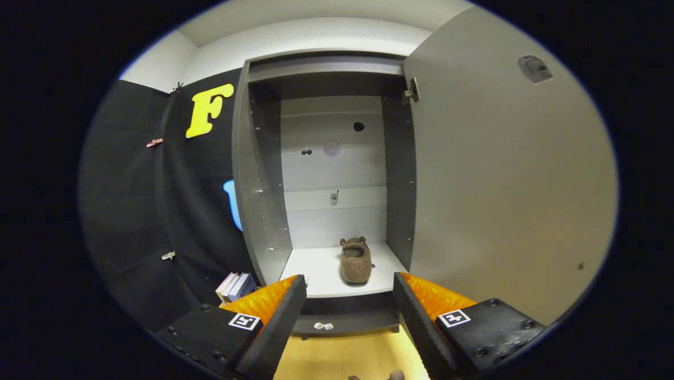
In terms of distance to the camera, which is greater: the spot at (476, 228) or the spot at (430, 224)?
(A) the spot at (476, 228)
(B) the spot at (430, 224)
(B) the spot at (430, 224)
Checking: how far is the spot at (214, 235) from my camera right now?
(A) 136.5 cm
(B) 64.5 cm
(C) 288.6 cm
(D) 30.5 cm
(B) 64.5 cm
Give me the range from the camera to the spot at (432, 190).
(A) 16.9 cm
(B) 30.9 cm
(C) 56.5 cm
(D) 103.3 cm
(B) 30.9 cm
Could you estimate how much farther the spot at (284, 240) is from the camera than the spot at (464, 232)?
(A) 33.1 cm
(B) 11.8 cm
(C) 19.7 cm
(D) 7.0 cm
(A) 33.1 cm
